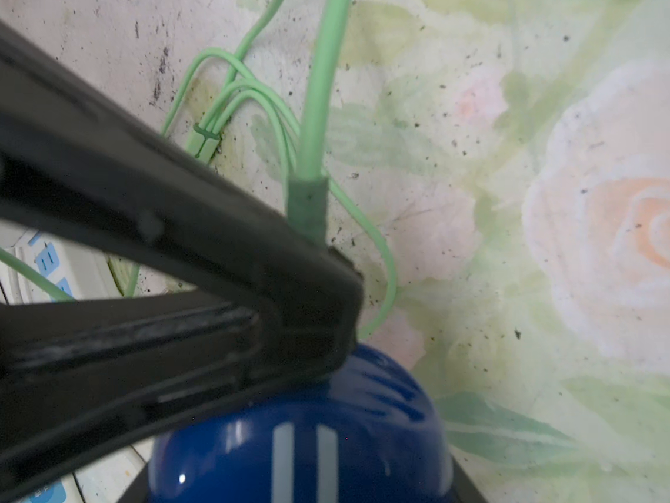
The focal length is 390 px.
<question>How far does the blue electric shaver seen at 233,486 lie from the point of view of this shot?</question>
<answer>6.1 centimetres</answer>
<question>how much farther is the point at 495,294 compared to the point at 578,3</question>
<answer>2.9 centimetres</answer>
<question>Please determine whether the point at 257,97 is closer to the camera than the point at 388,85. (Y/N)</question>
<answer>N</answer>
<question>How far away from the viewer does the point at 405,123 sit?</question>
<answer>14.9 centimetres</answer>
